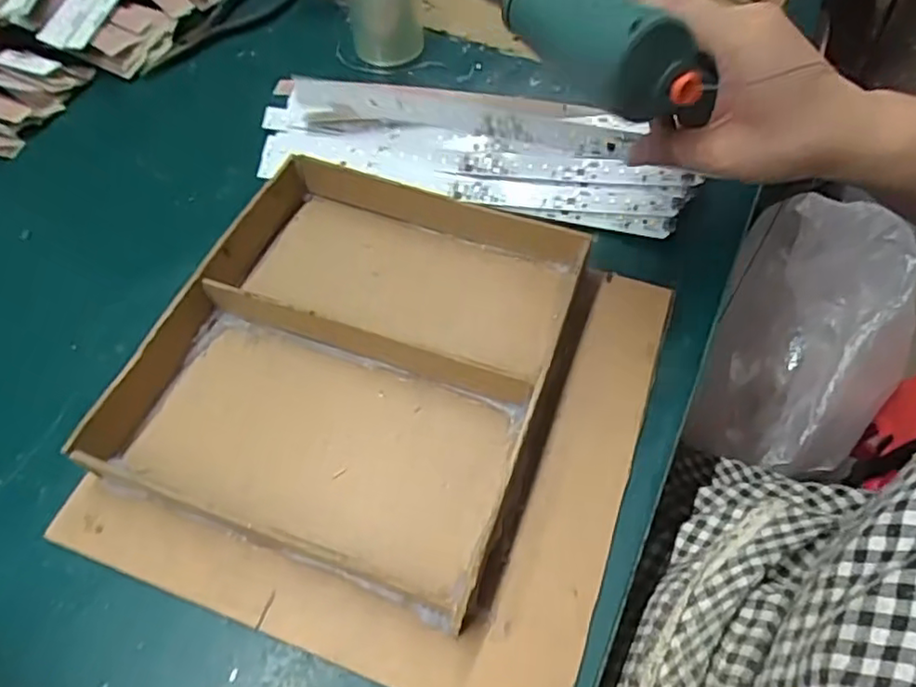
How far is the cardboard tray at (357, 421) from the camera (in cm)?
34.5
